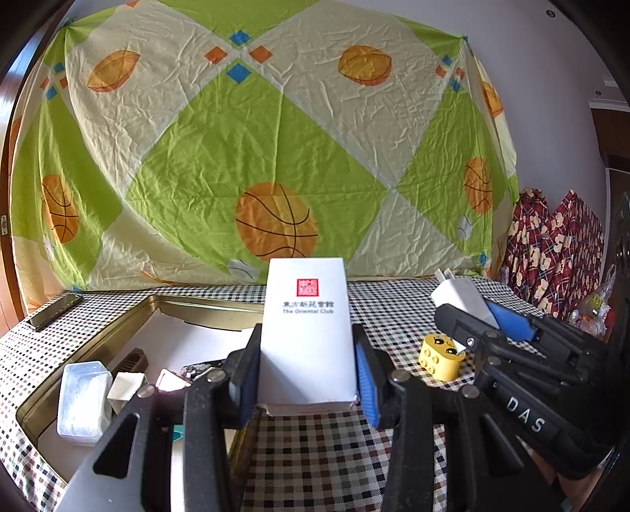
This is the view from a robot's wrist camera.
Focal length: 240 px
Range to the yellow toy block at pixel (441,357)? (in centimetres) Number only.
22.4
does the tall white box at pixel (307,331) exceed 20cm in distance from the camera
no
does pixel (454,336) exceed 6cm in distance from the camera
yes
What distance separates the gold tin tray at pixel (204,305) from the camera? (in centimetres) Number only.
30.5
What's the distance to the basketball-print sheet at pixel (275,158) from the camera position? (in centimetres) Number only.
39.4
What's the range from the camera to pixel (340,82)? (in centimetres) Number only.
37.6
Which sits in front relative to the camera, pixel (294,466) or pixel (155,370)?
pixel (294,466)
